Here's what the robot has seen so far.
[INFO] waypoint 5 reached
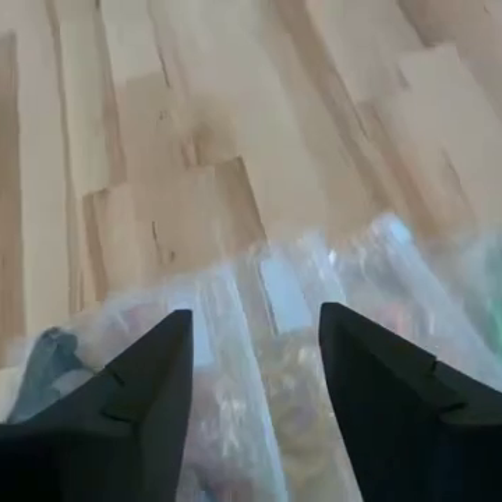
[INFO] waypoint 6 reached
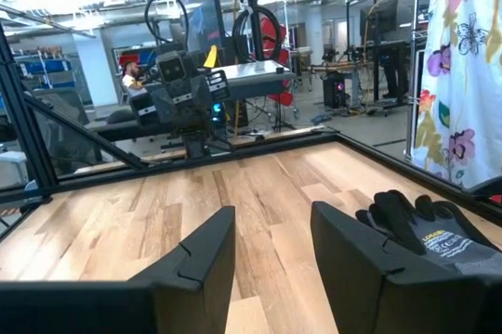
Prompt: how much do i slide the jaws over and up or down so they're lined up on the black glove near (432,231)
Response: right 216 millimeters / down 144 millimeters

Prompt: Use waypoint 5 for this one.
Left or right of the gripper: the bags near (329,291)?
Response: right

